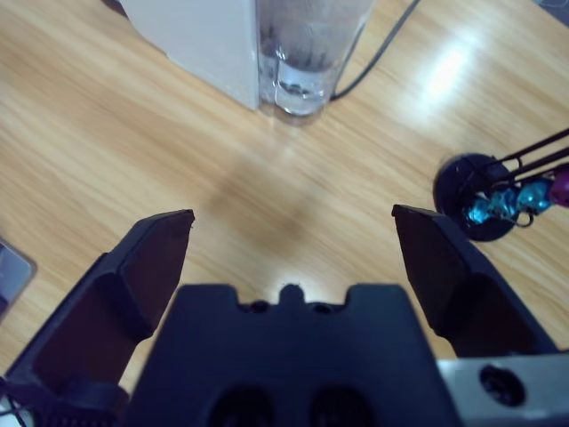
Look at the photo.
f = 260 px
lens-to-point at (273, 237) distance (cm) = 29.4
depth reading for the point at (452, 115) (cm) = 34.0
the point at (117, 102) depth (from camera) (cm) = 30.0
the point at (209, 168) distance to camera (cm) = 29.9
